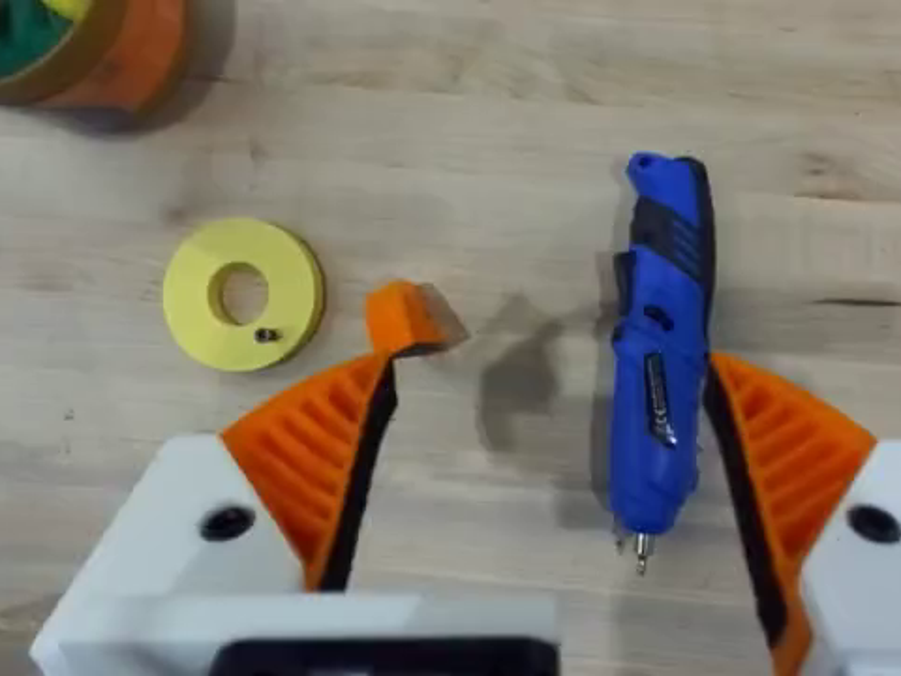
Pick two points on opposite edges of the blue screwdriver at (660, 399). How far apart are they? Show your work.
Real size ≈ 20.1 cm
Edges: (657, 534), (667, 159)
Size in the image = √((667 - 657)² + (534 - 159)²) = 375 px
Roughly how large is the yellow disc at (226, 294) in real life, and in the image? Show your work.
Real size ≈ 9.2 cm
Edges: (164, 294), (321, 294)
Size in the image = 321 - 164 = 157 px
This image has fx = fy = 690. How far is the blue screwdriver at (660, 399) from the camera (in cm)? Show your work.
Distance = focal length × real size / size in the image = 690 × 20.1 / 375 = 37.0 cm
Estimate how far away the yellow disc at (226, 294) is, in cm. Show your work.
Distance = focal length × real size / size in the image = 690 × 9.2 / 157 = 40.4 cm
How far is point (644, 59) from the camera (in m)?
0.403
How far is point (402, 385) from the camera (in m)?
0.406
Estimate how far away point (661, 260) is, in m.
0.365
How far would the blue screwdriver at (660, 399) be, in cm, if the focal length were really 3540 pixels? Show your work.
Distance = focal length × real size / size in the image = 3540 × 20.1 / 375 = 189.7 cm
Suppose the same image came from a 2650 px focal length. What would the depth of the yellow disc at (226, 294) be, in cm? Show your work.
Distance = focal length × real size / size in the image = 2650 × 9.2 / 157 = 155.3 cm
